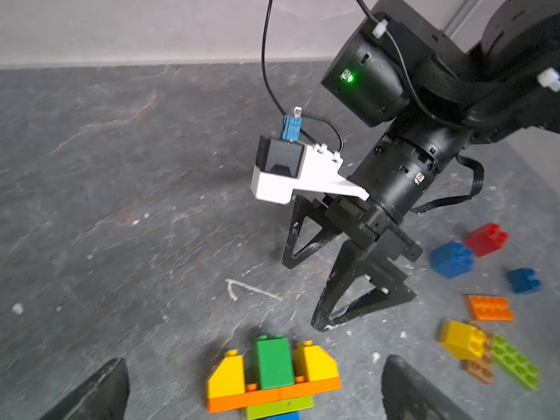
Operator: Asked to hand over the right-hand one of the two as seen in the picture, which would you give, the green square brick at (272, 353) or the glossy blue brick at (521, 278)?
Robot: the glossy blue brick
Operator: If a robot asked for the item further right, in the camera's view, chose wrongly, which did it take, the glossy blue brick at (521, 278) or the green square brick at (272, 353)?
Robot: the green square brick
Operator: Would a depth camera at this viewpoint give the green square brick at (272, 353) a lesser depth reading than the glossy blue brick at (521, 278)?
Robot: yes
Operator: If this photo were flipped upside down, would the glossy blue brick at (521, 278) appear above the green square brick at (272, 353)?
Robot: no
